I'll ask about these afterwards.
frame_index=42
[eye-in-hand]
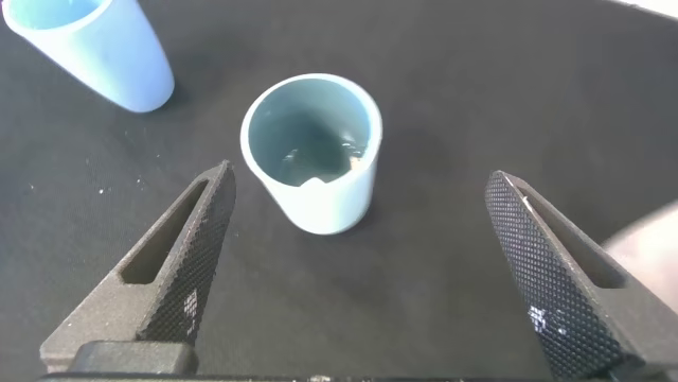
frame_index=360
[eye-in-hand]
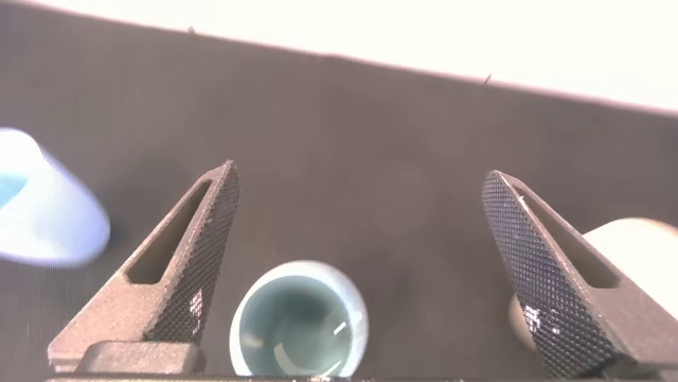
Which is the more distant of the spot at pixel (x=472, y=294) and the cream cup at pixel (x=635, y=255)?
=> the spot at pixel (x=472, y=294)
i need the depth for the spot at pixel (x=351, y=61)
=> 43.8 cm
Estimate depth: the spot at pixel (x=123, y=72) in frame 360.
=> 43.3 cm
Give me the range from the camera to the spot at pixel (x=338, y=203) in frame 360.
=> 34.4 cm
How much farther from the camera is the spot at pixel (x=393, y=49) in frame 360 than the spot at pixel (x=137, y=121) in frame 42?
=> 12.0 cm
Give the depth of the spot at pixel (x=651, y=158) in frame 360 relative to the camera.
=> 37.6 cm
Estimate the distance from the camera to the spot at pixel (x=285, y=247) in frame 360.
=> 32.2 cm
